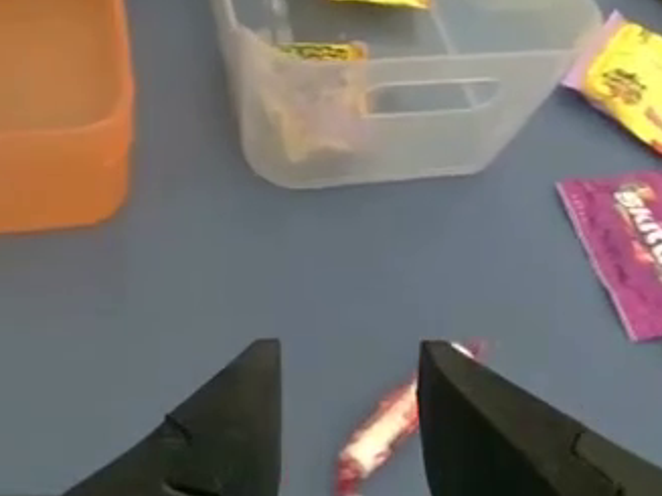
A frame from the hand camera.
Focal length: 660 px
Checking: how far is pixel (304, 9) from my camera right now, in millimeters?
353
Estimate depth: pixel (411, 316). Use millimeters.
267
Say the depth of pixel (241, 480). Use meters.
0.064
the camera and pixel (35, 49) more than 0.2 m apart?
Yes
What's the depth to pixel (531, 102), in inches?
10.6
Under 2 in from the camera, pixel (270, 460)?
No
